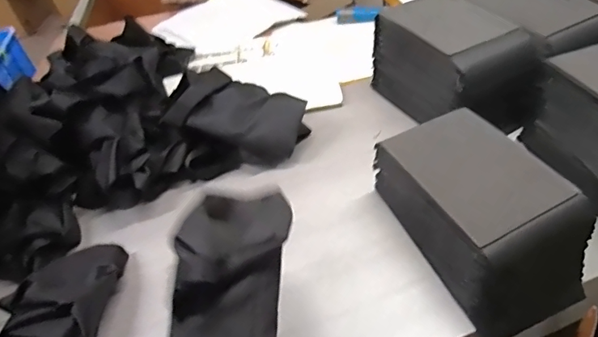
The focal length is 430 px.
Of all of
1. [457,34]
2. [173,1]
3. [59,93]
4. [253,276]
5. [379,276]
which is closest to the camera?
[253,276]

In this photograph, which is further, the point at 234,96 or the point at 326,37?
the point at 326,37

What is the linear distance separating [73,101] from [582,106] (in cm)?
77.8

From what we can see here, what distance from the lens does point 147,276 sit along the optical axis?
0.689m

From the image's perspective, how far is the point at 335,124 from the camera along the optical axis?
84.6 centimetres

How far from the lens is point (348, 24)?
1133 mm

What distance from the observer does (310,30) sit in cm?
112.3

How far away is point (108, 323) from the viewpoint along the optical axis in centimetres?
63.4

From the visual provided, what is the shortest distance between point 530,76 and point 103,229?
29.21 inches

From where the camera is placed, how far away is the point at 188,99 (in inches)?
30.04

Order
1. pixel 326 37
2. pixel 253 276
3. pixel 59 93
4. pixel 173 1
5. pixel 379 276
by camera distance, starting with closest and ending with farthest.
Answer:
1. pixel 253 276
2. pixel 379 276
3. pixel 59 93
4. pixel 326 37
5. pixel 173 1

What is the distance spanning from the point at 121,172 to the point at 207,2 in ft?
2.572

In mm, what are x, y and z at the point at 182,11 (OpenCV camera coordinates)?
(-341, -474, 1335)

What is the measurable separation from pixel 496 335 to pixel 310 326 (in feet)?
0.762

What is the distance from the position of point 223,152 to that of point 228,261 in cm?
39.1

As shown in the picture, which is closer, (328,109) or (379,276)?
(379,276)

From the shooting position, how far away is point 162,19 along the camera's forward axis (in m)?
1.326

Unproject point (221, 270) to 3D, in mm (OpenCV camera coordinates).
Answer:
(-69, 94, 423)

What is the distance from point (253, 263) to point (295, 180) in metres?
0.336

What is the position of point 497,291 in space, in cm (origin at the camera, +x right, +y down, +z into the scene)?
(23.6, 14.6, 49.1)

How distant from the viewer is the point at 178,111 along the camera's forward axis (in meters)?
0.763

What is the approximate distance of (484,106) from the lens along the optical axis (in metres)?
0.708

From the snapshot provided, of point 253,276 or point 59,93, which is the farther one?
point 59,93
